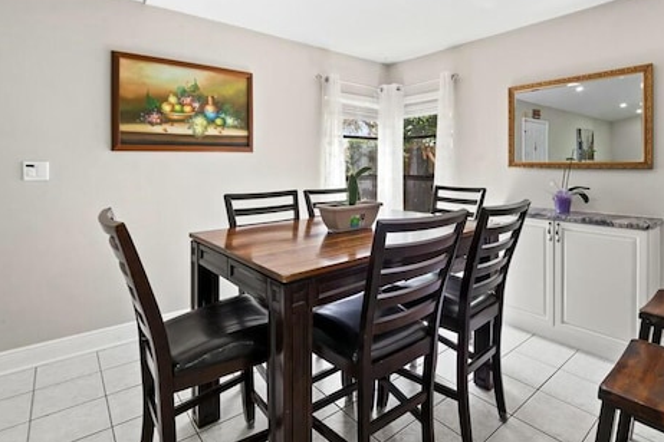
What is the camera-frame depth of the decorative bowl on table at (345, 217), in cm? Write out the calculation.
Edge pixels: (317, 208), (381, 205)
True size across the line of sight ≈ 34.7 cm
Apparent size = √((381 − 317)² + (208 − 205)²) = 64 px
Focal length ≈ 380 px
Distance from the camera = focal length × true size ÷ apparent size = 380 × 34.7 ÷ 64 = 206.0 cm
